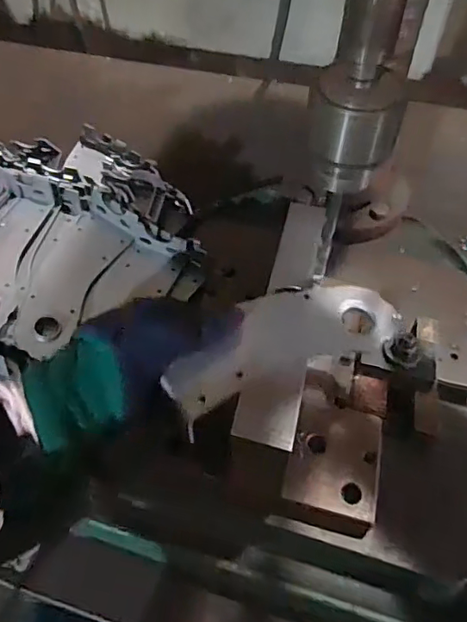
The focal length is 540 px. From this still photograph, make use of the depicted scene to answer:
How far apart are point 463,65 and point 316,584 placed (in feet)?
3.813

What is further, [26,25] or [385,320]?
[26,25]

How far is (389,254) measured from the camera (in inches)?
24.92

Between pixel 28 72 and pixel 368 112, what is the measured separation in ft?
2.572

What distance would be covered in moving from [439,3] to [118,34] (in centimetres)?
78.8

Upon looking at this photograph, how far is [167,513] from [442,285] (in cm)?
36.0

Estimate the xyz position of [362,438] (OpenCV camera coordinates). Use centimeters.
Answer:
(10.2, 9.8, 45.5)

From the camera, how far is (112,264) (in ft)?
1.814

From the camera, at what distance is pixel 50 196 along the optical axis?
1.850 feet

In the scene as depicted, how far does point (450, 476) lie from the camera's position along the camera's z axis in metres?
0.452

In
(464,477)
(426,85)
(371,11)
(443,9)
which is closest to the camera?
(371,11)

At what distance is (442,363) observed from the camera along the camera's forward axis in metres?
0.521

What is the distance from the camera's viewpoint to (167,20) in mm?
1262

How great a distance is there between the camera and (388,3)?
0.233 meters

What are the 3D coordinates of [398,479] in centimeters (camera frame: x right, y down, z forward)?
(12.9, 12.9, 45.5)

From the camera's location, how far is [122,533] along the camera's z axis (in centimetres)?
47.6

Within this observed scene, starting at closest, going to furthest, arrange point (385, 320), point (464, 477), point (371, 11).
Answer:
point (371, 11) → point (385, 320) → point (464, 477)

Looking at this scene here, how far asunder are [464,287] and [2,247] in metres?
0.478

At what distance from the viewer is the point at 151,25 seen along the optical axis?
1.278 meters

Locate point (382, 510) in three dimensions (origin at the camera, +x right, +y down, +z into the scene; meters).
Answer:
(0.114, 0.150, 0.448)

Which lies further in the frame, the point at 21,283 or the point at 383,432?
the point at 21,283

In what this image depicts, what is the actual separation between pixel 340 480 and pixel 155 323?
7.66 inches

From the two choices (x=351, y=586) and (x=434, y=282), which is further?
(x=434, y=282)
